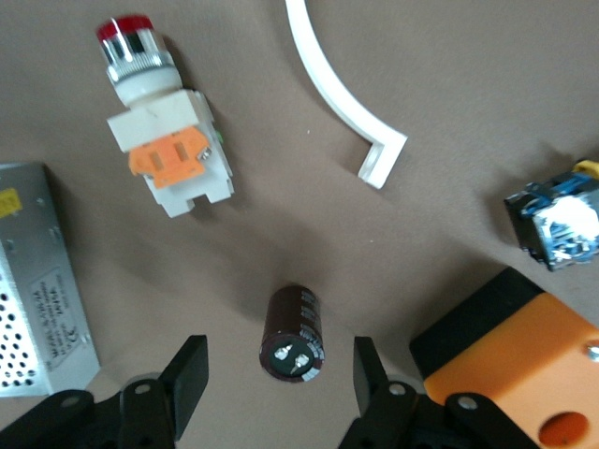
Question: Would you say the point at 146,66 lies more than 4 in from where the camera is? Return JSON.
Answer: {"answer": true}

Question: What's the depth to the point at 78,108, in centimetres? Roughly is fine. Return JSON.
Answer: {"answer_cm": 18}

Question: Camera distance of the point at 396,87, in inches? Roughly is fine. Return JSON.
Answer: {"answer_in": 7}

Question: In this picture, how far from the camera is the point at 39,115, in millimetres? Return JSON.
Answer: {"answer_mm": 177}

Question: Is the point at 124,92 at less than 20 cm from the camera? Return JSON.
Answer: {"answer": true}

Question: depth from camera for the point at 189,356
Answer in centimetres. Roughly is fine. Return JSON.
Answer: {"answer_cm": 14}

